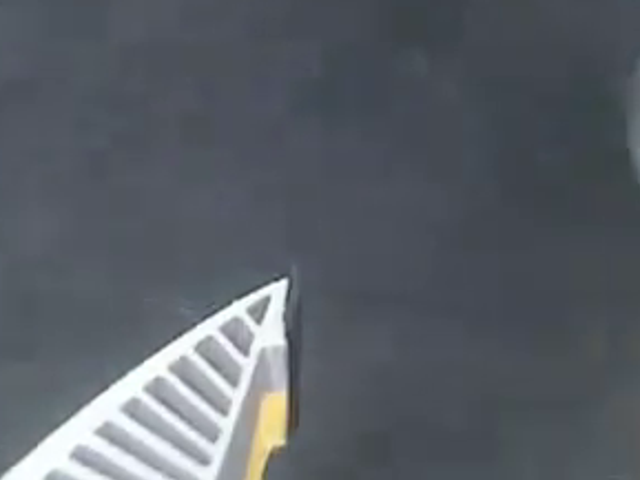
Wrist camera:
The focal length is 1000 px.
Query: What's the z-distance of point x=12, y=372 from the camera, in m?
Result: 0.21 meters
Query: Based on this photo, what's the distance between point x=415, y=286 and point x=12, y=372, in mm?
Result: 83 millimeters
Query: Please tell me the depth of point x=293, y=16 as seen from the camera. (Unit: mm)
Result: 178 millimeters
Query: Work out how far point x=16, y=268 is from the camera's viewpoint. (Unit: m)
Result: 0.20 meters
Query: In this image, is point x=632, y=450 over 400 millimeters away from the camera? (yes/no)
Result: no
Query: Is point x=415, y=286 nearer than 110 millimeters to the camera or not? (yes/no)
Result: no
